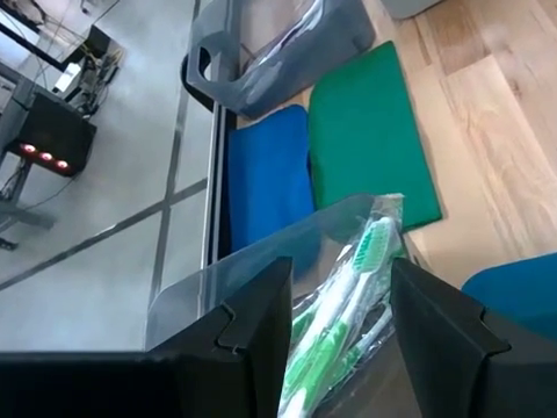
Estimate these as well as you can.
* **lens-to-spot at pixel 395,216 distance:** 0.183 m.
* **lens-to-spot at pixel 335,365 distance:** 0.215 m.
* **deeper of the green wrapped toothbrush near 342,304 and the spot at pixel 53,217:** The spot at pixel 53,217.
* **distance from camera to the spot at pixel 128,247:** 2.278 m.
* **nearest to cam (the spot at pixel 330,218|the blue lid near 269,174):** The spot at pixel 330,218.
